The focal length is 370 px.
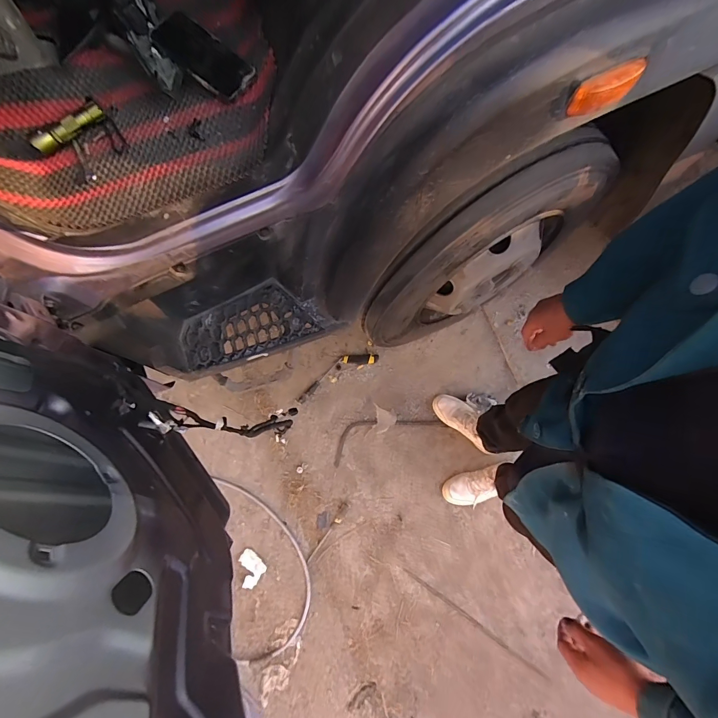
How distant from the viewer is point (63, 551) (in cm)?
26.6

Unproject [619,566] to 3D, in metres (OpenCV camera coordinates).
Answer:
(0.172, 0.137, 0.241)

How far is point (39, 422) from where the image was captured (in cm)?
34.3

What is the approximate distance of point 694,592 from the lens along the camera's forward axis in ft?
0.66

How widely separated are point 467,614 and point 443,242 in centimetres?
123.4

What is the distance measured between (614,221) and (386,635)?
5.143 feet

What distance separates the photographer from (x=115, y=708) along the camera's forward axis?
0.23 m

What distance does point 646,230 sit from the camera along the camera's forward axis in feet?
1.57

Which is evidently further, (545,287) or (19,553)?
(545,287)

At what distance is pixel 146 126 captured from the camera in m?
0.61

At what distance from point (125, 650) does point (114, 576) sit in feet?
0.18

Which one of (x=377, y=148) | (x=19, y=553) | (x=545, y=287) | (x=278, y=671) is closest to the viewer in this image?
(x=19, y=553)

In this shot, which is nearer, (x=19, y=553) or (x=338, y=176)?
(x=19, y=553)

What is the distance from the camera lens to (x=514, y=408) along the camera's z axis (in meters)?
0.87

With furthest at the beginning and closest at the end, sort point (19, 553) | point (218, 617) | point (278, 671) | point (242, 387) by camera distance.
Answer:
point (278, 671)
point (242, 387)
point (218, 617)
point (19, 553)

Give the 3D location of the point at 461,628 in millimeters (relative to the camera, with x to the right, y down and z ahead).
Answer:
(349, 922, 1250)

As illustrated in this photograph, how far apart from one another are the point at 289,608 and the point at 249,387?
2.620 feet

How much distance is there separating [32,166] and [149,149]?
0.19 m

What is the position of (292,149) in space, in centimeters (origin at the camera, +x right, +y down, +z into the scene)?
(-10.4, -32.9, 57.4)

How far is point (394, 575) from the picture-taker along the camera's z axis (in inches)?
51.42

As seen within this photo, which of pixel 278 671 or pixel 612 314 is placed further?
pixel 278 671

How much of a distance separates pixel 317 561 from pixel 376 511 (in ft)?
0.89

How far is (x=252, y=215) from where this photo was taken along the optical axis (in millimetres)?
655
